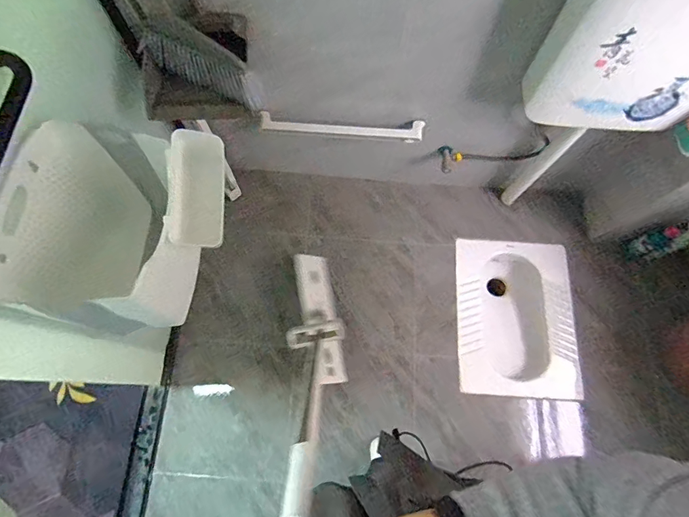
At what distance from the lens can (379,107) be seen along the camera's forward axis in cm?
112.8

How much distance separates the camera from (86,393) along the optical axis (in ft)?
4.20

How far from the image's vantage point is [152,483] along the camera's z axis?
1.22 metres

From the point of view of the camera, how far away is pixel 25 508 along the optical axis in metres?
1.19

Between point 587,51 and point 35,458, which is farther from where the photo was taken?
point 35,458

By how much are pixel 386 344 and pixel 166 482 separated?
0.78m

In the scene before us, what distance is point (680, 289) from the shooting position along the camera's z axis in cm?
138.6

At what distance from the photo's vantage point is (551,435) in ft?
4.24

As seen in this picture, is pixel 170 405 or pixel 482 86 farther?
pixel 170 405

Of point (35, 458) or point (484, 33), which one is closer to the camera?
point (484, 33)

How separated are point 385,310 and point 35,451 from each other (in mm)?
1149

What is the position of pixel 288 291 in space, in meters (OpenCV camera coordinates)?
(-0.202, 0.116, 1.450)

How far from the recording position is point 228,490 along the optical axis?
4.007 feet

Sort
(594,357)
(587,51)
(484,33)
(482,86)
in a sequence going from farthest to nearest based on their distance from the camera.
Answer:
(594,357)
(482,86)
(484,33)
(587,51)

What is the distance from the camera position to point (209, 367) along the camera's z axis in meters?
1.33

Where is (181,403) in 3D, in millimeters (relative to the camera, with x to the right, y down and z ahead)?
(-508, 449, 1279)

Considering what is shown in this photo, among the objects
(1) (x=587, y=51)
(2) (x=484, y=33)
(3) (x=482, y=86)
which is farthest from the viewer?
(3) (x=482, y=86)

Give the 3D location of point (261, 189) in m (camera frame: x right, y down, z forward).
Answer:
(-0.304, -0.253, 1.483)

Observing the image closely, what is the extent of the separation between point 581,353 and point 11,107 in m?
1.65

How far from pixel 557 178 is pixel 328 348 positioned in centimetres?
95.4

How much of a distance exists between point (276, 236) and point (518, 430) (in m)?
1.02

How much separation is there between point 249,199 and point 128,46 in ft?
2.09

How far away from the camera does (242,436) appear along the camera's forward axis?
4.207 ft
